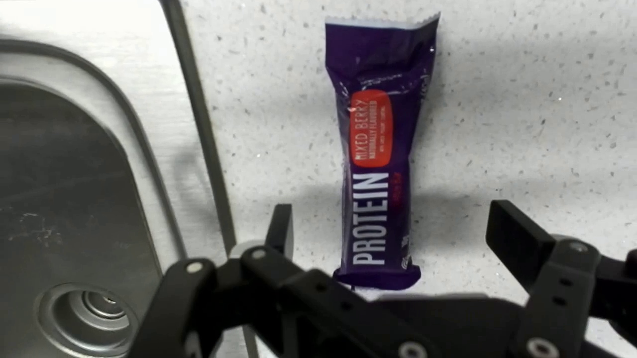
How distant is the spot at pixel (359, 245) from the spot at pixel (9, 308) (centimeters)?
~44.4 centimeters
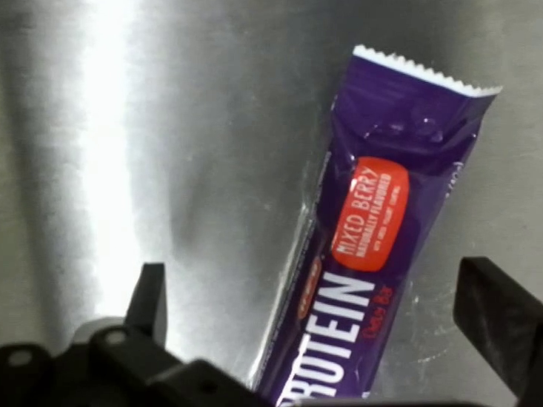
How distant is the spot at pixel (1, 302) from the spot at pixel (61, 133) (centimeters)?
~6.2 centimeters
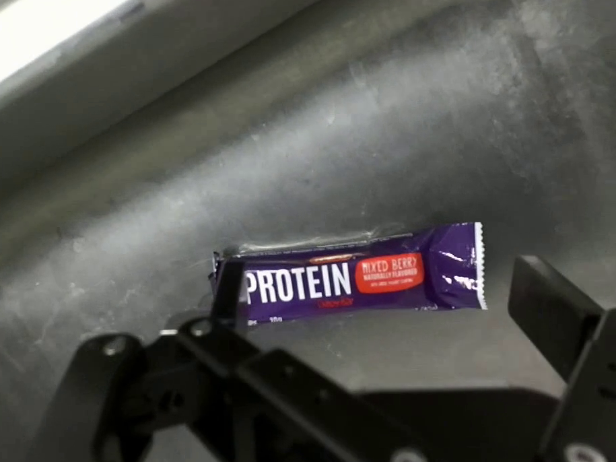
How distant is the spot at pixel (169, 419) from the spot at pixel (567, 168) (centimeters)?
~23.4 centimeters
